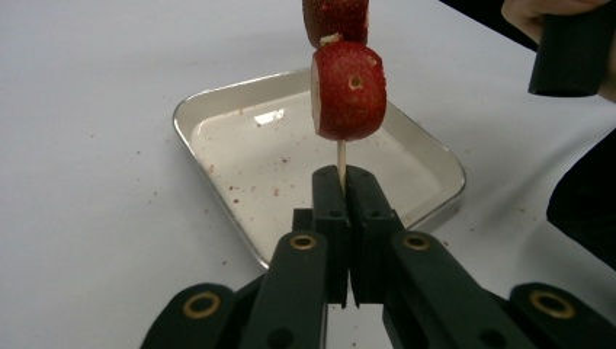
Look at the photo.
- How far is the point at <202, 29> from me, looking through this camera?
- About 30.7 cm.
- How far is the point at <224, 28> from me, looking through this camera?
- About 31.6 cm.
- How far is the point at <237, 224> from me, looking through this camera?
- About 14.9 cm.
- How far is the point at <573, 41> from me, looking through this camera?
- About 12.7 cm.
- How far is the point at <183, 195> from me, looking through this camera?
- About 17.8 cm.
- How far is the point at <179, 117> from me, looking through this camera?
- About 19.6 cm.
